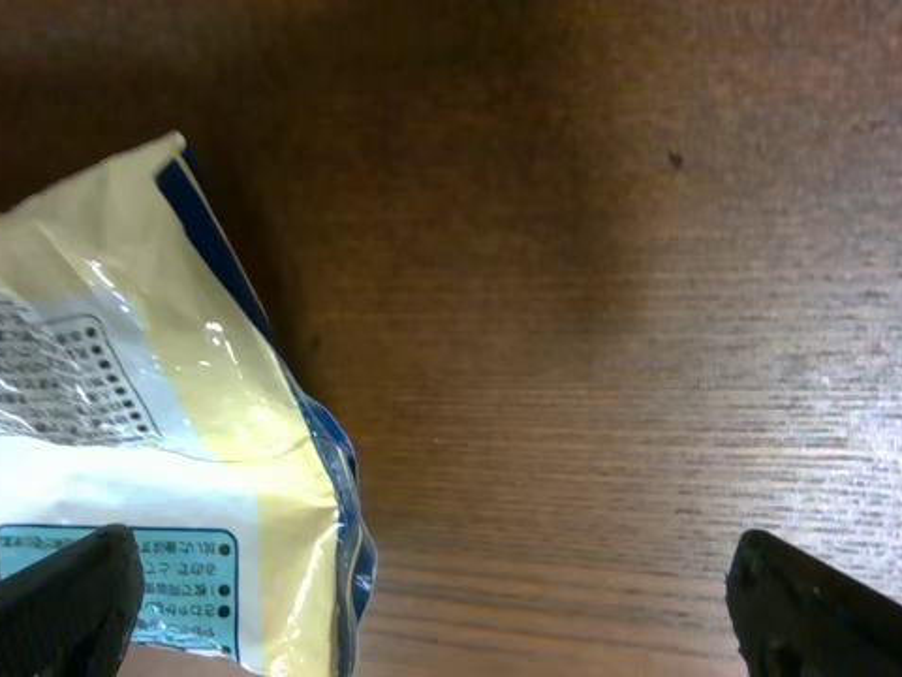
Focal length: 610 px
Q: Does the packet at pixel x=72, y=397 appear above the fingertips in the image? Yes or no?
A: yes
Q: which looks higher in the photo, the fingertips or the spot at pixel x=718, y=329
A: the spot at pixel x=718, y=329
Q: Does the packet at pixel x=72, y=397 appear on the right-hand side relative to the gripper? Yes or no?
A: no
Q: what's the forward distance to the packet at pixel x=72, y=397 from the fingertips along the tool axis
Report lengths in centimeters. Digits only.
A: 2.4
